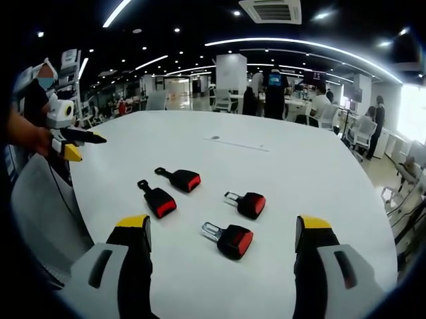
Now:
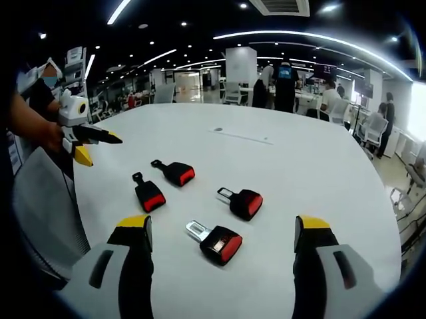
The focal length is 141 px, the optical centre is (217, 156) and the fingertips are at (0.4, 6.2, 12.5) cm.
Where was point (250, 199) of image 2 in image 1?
[255, 201]
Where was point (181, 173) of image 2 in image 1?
[188, 180]
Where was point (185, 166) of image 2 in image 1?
[191, 173]
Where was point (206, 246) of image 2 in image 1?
[223, 243]
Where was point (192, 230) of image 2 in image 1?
[207, 231]
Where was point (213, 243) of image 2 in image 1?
[229, 240]
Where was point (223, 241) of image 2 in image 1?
[238, 237]
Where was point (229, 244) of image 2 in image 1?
[244, 240]
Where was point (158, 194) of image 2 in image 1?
[170, 200]
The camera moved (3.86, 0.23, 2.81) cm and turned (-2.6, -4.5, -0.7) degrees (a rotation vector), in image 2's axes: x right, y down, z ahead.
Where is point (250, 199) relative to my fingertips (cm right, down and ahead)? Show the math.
In image 1: (255, 201)
Lens distortion: too large to triangulate
Depth by eye ≈ 23.4 cm
Right of the camera ≈ 5.8 cm
Down from the camera ≈ 7.6 cm
From the fingertips = (right, down, depth) − fingertips = (5.8, 7.6, 23.4) − (0.4, 6.2, 12.5) = (5.4, 1.4, 10.9) cm
Would the fingertips close on that exact spot? no
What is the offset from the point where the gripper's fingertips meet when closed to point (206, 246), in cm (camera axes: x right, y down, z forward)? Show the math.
In image 1: (223, 243)
Lens distortion: too large to triangulate
Depth by eye ≈ 16.3 cm
Right of the camera ≈ -1.5 cm
Down from the camera ≈ 12.3 cm
From the fingertips = (right, down, depth) − fingertips = (-1.5, 12.3, 16.3) − (0.4, 6.2, 12.5) = (-1.9, 6.1, 3.8) cm
Would the fingertips close on that exact spot? no
